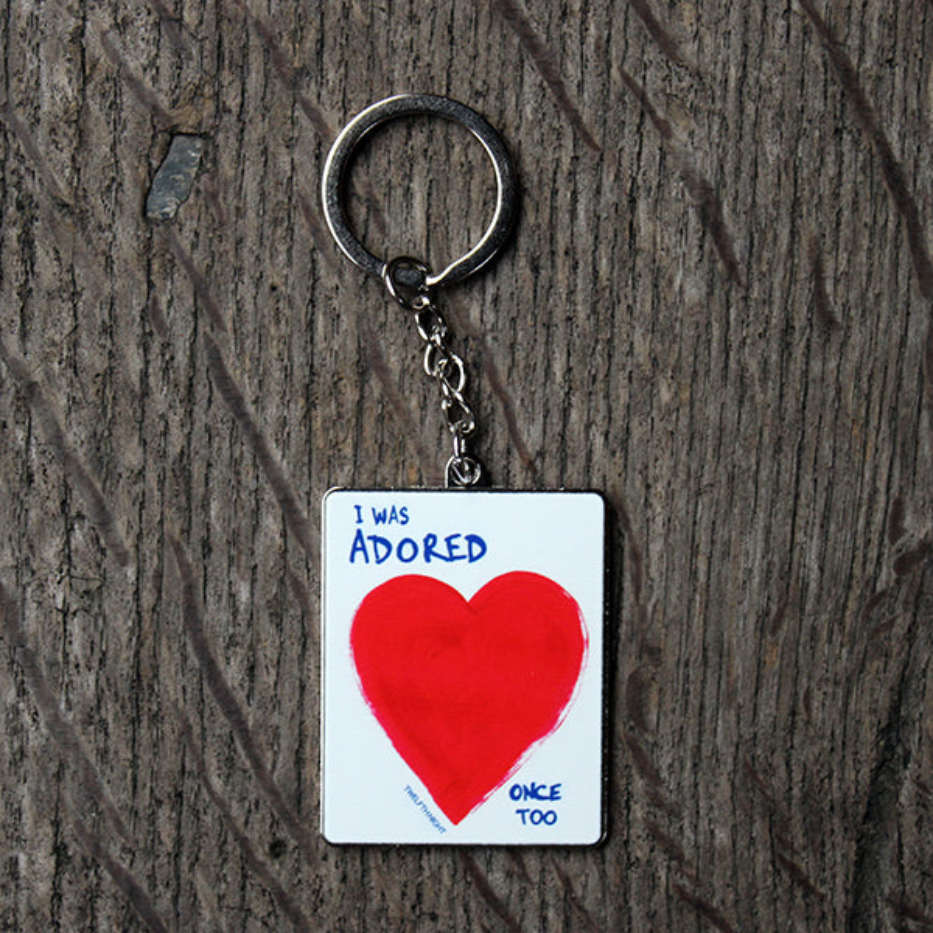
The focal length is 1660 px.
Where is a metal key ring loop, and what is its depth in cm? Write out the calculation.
Location: (406, 111)
Edges: (327, 157), (515, 204)
Size in the image = √((515 - 327)² + (204 - 157)²) = 194 px
True size ≈ 3.0 cm
Depth = focal length × true size / size in the image = 1660 × 3.0 / 194 = 25.7 cm
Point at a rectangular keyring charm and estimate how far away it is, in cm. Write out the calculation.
Location: (462, 667)
Edges: (462, 490), (462, 842)
Size in the image = 842 - 490 = 352 px
True size ≈ 5.4 cm
Depth = focal length × true size / size in the image = 1660 × 5.4 / 352 = 25.5 cm
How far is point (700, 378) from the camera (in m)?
0.26
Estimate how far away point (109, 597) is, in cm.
25.9
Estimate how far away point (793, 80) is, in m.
0.26
